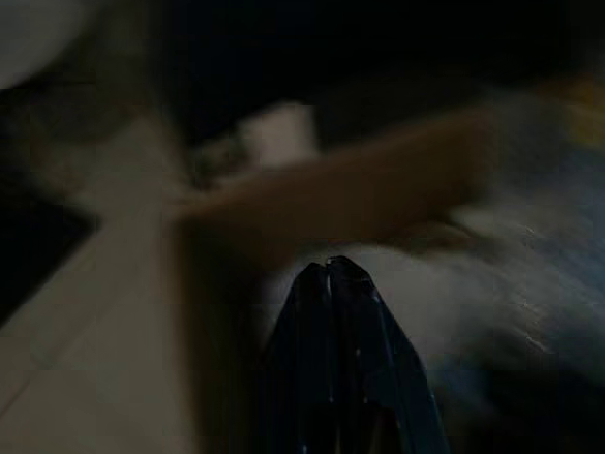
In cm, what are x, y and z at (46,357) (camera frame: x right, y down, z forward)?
(-55.1, 28.0, 90.4)

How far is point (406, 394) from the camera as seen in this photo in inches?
2.67

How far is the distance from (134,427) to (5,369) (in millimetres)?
342

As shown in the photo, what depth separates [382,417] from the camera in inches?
2.60

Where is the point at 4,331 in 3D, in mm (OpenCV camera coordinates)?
(-676, 237, 953)

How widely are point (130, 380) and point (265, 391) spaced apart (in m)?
0.90

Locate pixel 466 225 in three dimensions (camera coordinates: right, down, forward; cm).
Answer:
(14.3, -0.1, 36.9)

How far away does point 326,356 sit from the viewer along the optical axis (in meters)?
0.07

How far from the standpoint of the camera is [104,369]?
0.87 m

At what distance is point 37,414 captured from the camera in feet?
2.79

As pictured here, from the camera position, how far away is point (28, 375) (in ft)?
2.92

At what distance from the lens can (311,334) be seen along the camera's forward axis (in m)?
0.08

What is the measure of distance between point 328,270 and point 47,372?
39.53 inches

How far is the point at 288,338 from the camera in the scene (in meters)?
0.08

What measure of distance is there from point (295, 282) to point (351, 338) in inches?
0.81

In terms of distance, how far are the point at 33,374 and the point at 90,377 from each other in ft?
0.45

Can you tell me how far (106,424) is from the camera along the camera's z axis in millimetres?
822

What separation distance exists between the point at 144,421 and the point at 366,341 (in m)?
0.88
